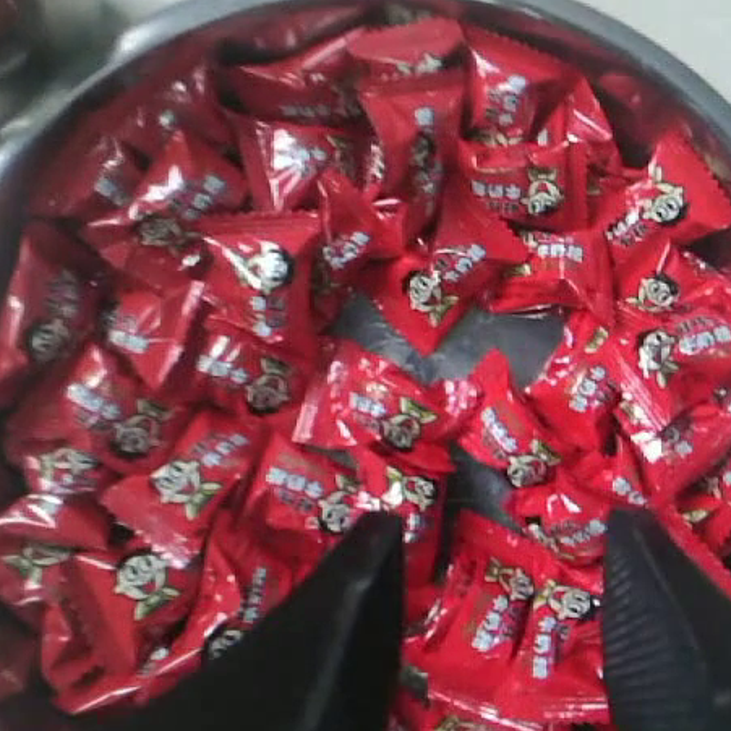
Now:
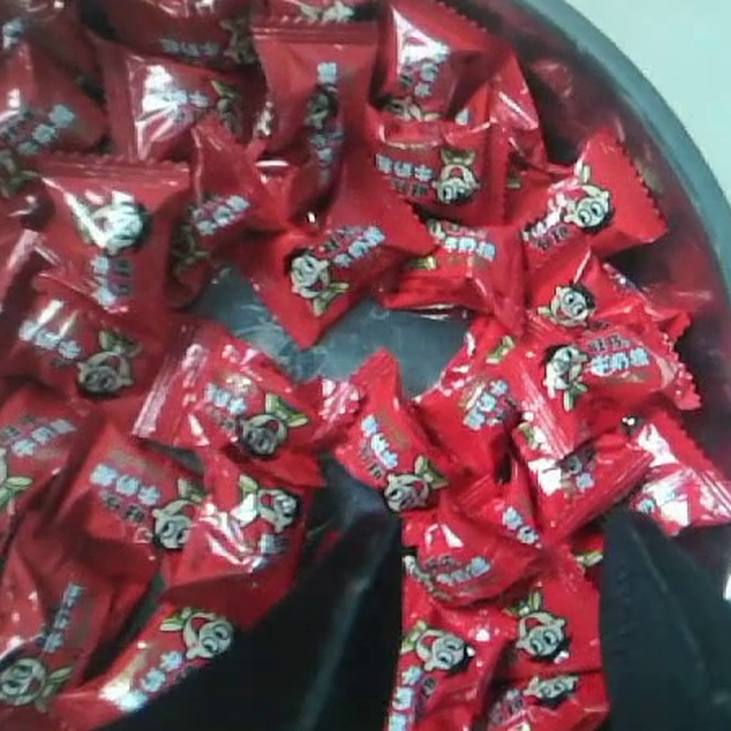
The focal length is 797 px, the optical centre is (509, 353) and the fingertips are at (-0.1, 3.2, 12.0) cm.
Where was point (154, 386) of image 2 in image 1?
[307, 399]
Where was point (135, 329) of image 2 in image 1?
[288, 354]
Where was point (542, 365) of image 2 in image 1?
[635, 350]
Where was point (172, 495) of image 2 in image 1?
[332, 487]
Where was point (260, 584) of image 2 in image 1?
[412, 556]
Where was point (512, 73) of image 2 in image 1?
[584, 92]
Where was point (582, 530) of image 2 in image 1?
[686, 491]
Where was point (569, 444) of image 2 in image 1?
[666, 417]
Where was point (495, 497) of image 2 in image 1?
[604, 469]
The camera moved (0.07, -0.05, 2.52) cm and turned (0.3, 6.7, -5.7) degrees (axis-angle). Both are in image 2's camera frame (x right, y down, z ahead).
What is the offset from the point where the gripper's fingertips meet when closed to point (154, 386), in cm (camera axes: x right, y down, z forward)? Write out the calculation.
In image 1: (307, 399)
Lens distortion: small
Without the rotation = (307, 399) rotated by (-0.3, -6.7, 5.7) degrees = (200, 379)
Shift in x = 200 - 154 = 46 px
Pixels from centre = 200 - 509 = -309 px
Depth = (focal length · move right - pixels from centre · move ahead) / shift = (797 · 0.07 - (-309) · 2.52) / 46 = (55.79 - (-778.68)) / 46 = 834.47 / 46 = 18.1 cm
Right of the camera = (x - centre x) · depth / focal length = (154 - 509) · 18.1 / 797 = -8.1 cm
Down from the camera = (y - centre y) · depth / focal length = (386 - 353) · 18.1 / 797 = 0.7 cm
From the fingertips = (right, down, depth) - fingertips = (-8.1, 0.7, 18.1) - (-0.1, 3.2, 12.0) = (-8.0, -2.5, 6.1) cm
If I closed now, would that point be between the fingertips? no
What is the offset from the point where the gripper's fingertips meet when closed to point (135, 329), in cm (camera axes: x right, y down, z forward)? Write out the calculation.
In image 1: (288, 354)
Lens distortion: small
Without the rotation = (288, 354) rotated by (-0.3, -6.7, 5.7) degrees = (185, 331)
Shift in x = 185 - 135 = 50 px
Pixels from centre = 185 - 509 = -324 px
Depth = (focal length · move right - pixels from centre · move ahead) / shift = (797 · 0.07 - (-324) · 2.52) / 50 = (55.79 - (-816.48)) / 50 = 872.27 / 50 = 17.4 cm
Right of the camera = (x - centre x) · depth / focal length = (135 - 509) · 17.4 / 797 = -8.2 cm
Down from the camera = (y - centre y) · depth / focal length = (329 - 353) · 17.4 / 797 = -0.5 cm
From the fingertips = (right, down, depth) - fingertips = (-8.2, -0.5, 17.4) - (-0.1, 3.2, 12.0) = (-8.1, -3.7, 5.4) cm
If I closed now, would that point be between the fingertips? no
